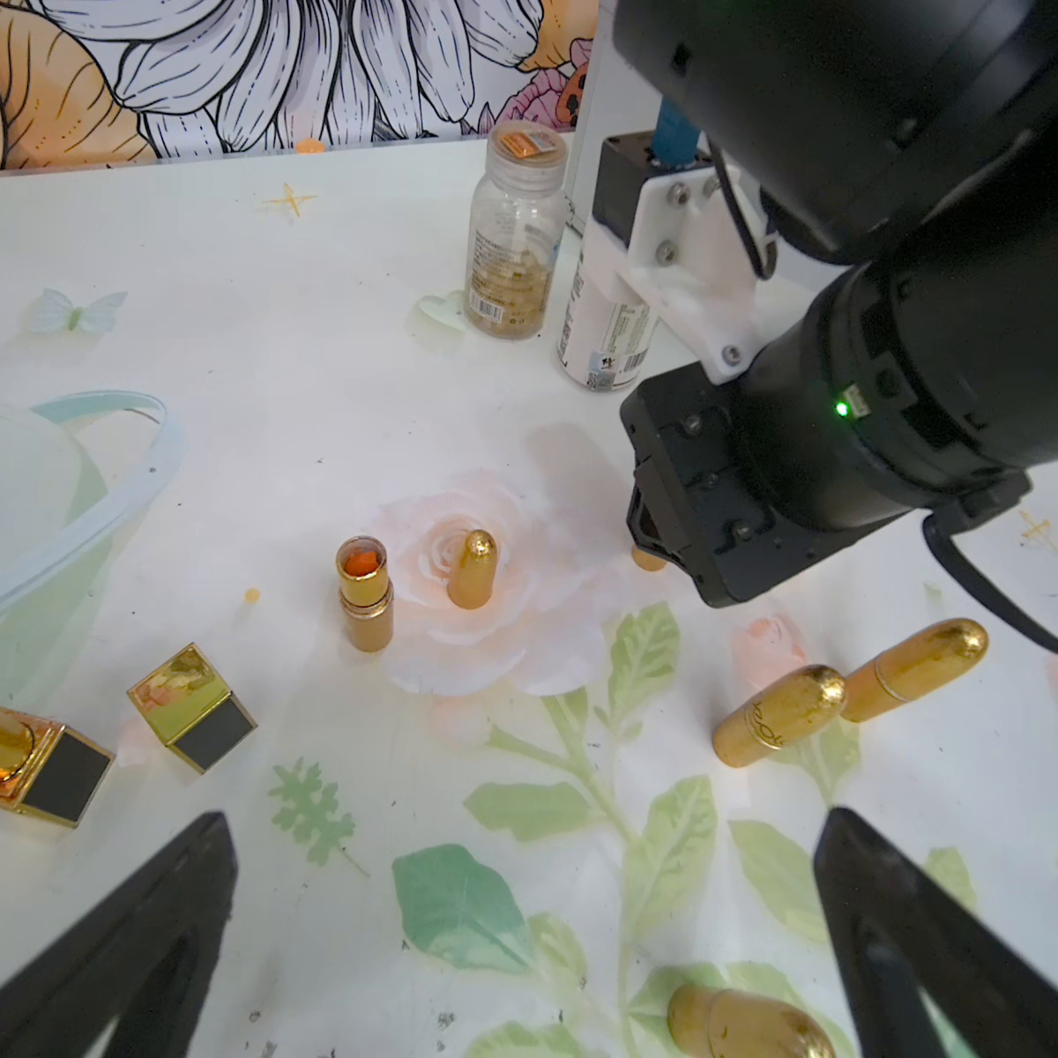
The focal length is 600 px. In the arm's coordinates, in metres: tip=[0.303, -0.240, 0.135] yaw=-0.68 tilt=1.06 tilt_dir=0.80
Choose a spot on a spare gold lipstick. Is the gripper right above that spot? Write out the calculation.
Spare gold lipstick: pixel (750, 1020)
Spot straight below the gripper: (476, 892)
Offset right in the picture: about 0.069 m
Offset up in the picture: about -0.029 m
Picture right, in the arm's axes = (cos(yaw), sin(yaw)) = (cos(-0.68), sin(-0.68)) = (0.778, -0.629)
Picture up, in the arm's axes = (-sin(yaw), cos(yaw)) = (0.629, 0.778)
Move = offset right * picture right + offset up * picture up = 0.069 * (0.778, -0.629) + (-0.029) * (0.629, 0.778) = (0.035, -0.066) m
Goal = tip + move = (0.303, -0.240) + (0.035, -0.066) = (0.338, -0.306) m
Distance to move = sqrt(0.035^2 + (-0.066)^2) = 0.075 m
Lined up (within 0.02 m)? 0.075 >= 0.02, so no
